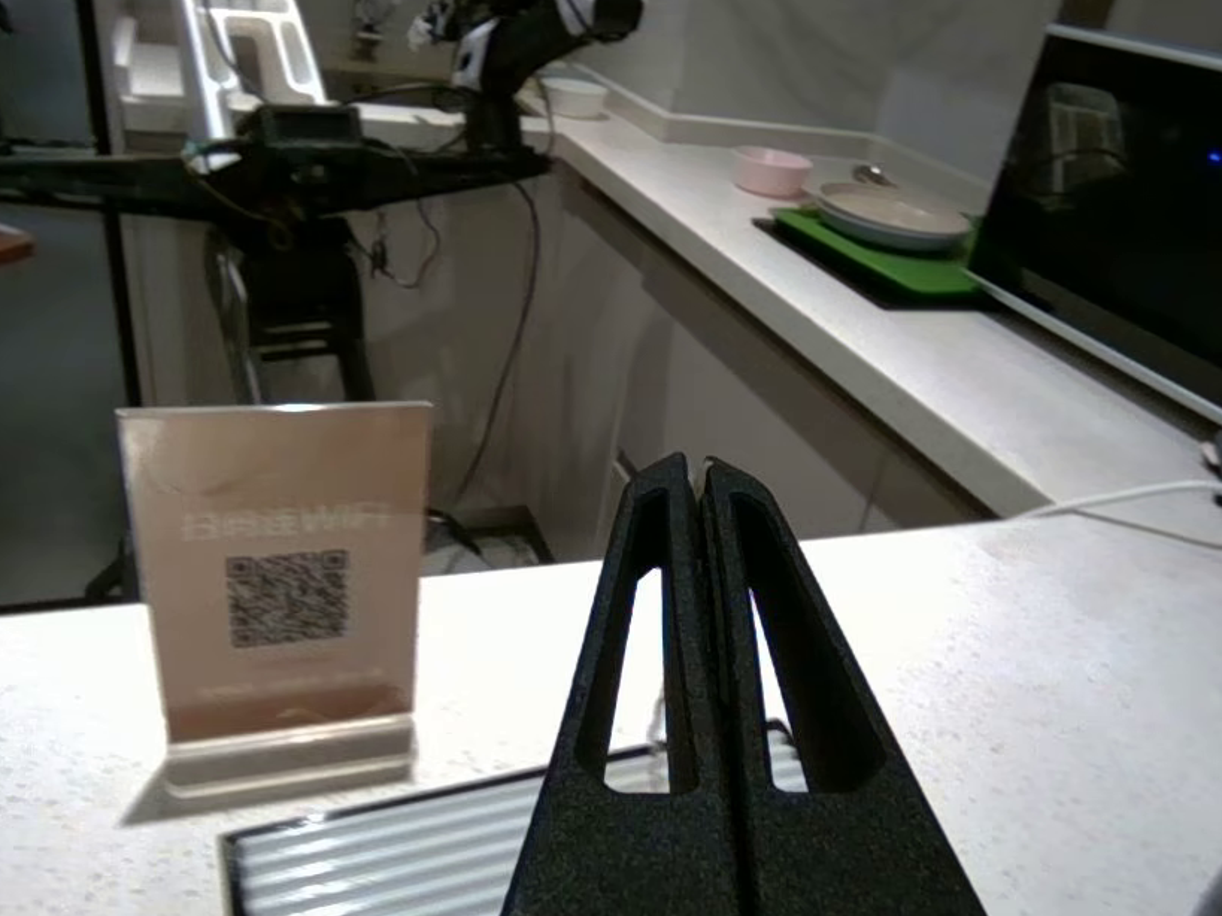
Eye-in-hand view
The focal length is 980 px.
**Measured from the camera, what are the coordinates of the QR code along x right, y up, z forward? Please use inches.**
-4.9, -0.9, 14.8

